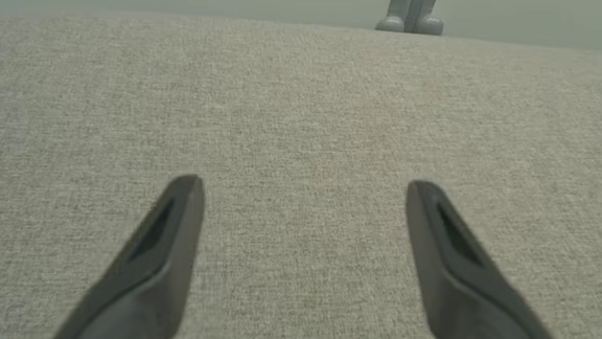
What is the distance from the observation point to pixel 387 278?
0.664ft

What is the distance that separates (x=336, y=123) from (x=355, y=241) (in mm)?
78

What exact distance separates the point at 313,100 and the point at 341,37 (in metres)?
0.094

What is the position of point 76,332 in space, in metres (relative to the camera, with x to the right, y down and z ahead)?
(-0.031, 0.023, 0.070)

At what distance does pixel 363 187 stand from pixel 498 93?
139 mm

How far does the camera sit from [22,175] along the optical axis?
20.8 cm

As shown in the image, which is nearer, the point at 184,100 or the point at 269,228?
the point at 269,228

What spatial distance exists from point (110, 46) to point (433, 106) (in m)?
0.190

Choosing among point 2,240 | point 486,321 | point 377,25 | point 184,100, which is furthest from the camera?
point 377,25

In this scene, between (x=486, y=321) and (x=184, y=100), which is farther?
(x=184, y=100)

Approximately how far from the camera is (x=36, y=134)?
227mm

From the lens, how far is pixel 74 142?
227 mm

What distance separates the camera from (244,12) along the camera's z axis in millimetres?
622

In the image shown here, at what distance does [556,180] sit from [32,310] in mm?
246

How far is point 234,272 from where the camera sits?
193 millimetres

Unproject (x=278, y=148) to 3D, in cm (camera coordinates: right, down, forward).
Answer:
(-1.1, -1.1, 24.7)

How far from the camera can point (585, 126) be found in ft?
1.016

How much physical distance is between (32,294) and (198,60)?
0.542 feet

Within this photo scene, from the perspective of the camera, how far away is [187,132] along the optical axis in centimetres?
24.5

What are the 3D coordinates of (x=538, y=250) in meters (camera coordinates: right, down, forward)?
(0.104, 0.036, 0.227)

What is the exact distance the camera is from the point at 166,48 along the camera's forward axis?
0.986ft

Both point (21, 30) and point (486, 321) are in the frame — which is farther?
point (21, 30)

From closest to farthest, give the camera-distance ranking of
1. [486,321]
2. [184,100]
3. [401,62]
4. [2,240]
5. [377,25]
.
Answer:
1. [486,321]
2. [2,240]
3. [184,100]
4. [401,62]
5. [377,25]
